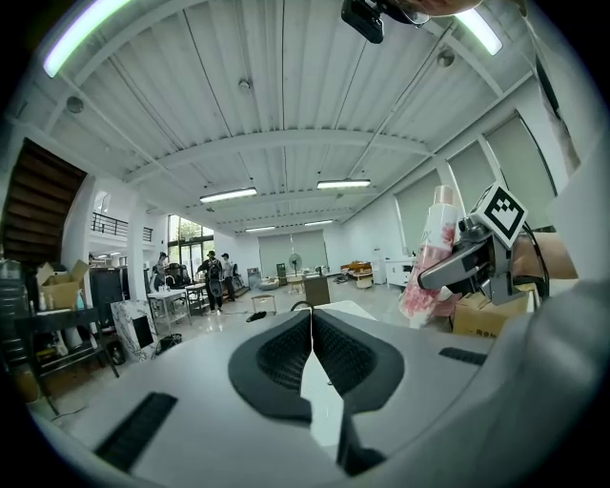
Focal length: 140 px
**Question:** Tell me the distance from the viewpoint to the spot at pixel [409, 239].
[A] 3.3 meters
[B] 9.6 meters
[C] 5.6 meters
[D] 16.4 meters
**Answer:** A

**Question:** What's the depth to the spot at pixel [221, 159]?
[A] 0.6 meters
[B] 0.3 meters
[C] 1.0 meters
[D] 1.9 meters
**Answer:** D

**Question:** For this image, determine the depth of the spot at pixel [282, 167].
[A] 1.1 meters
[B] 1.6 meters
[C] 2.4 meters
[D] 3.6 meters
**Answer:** C

